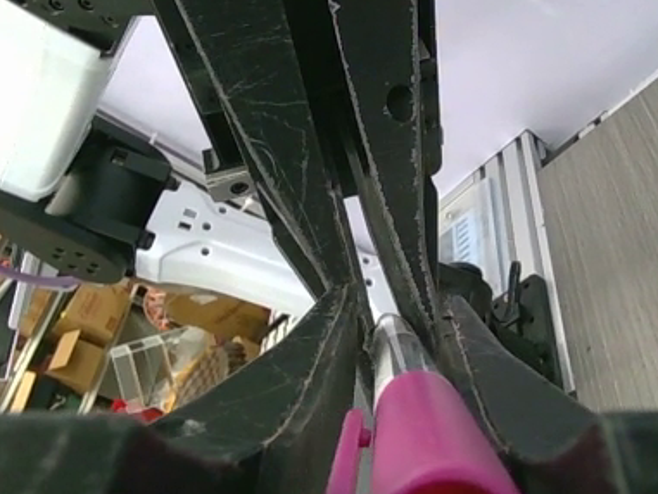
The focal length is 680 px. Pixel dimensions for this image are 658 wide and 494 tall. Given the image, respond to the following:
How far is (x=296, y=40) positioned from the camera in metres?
0.17

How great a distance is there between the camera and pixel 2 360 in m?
0.69

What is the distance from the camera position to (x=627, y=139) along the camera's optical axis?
594 mm

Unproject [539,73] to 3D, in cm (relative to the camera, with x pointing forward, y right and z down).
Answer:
(69.3, 22.4, -18.5)

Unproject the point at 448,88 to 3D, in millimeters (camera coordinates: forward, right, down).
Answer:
(727, 131, -174)

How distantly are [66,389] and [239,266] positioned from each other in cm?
258.9

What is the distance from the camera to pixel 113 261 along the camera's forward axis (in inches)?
17.93

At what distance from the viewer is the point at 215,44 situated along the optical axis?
154 mm

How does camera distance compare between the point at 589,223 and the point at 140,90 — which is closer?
the point at 589,223

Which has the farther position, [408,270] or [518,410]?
[408,270]

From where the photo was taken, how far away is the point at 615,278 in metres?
0.53

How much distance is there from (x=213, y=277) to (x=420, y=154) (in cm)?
34.0

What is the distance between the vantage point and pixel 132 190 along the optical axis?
47.0cm

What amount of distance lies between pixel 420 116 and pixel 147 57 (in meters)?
0.60

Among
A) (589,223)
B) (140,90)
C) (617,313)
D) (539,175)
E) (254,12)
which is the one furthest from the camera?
(140,90)

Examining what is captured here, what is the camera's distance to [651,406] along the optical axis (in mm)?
465

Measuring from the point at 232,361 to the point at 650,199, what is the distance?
2176 millimetres

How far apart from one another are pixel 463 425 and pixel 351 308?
0.231ft

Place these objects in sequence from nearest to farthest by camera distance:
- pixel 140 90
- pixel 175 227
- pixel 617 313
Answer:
pixel 175 227 → pixel 617 313 → pixel 140 90

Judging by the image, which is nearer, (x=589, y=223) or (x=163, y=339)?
(x=589, y=223)

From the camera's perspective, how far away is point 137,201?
0.47 metres

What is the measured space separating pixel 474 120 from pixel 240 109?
0.63 metres

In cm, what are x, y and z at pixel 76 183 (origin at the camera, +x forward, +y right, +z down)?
(45.6, -16.2, -4.1)
